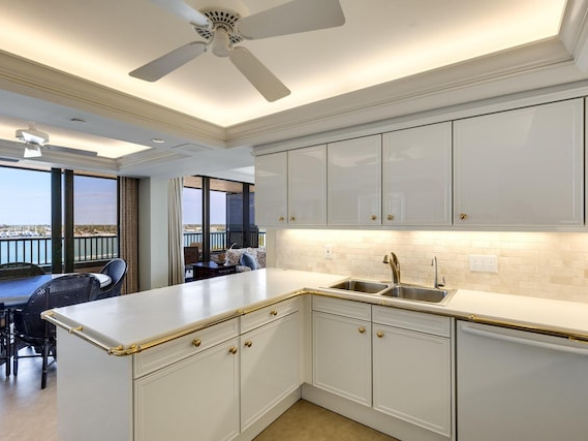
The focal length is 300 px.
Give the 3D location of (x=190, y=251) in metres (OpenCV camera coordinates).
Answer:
(-2.37, 0.71, 6.82)

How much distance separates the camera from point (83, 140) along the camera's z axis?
4115 mm

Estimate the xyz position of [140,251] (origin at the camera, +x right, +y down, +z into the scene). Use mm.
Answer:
(-3003, 604, 5771)

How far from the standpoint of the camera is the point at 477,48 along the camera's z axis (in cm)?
198

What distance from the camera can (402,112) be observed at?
7.64 ft

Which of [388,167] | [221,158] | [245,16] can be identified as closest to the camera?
[245,16]

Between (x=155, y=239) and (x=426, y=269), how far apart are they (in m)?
4.91

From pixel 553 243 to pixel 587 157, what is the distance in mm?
598

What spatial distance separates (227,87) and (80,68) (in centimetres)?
109

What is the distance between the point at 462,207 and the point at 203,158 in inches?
117

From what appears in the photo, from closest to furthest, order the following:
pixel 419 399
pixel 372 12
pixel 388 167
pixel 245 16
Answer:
1. pixel 245 16
2. pixel 372 12
3. pixel 419 399
4. pixel 388 167

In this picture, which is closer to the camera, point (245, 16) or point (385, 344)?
point (245, 16)

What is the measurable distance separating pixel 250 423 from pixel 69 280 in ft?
7.44

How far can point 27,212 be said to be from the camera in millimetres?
4770

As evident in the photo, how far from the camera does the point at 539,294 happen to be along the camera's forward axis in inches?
84.9

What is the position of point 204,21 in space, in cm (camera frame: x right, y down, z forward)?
(-39, -87, 130)

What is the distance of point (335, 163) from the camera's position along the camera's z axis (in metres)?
2.74

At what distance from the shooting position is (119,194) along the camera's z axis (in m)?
5.53

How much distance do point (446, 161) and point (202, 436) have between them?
2.36 meters

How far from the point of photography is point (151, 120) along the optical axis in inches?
105

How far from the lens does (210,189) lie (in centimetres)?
708

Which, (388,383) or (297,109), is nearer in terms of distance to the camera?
(388,383)
